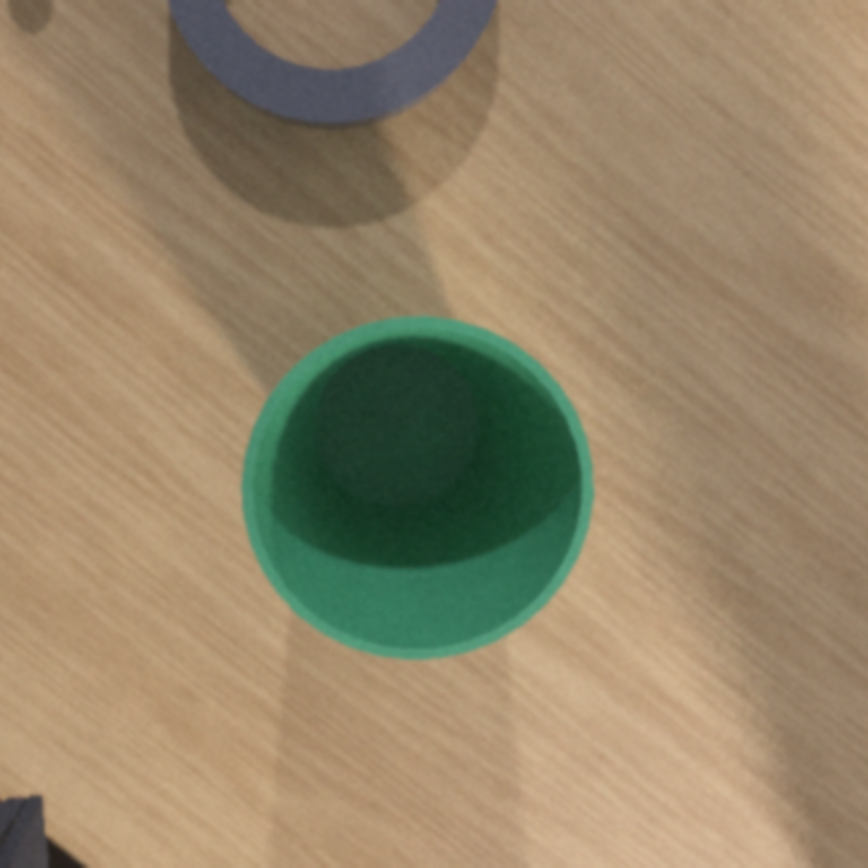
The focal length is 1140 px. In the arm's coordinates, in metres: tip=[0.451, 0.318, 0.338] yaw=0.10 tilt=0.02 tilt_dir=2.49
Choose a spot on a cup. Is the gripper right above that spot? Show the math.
Cup: at (417, 487)
Spot straight below the gripper: (395, 442)
Offset right in the image ≈ 0.007 m
Offset up in the image ≈ -0.016 m
Image right, in the arm's axes = (cos(yaw), sin(yaw)) = (cos(0.10), sin(0.10)) = (0.995, 0.100)
Image up, in the arm's axes = (-sin(yaw), cos(yaw)) = (-0.100, 0.995)
Move = offset right × image right + offset up × image up = 0.007 × (0.995, 0.100) + (-0.016) × (-0.100, 0.995) = (0.009, -0.015) m
Target = tip + move = (0.451, 0.318) + (0.009, -0.015) = (0.460, 0.303) m
Distance to move = √(0.009² + (-0.015)²) = 0.017 m
Lined up (within 0.02 m)? 0.017 < 0.02, so yes
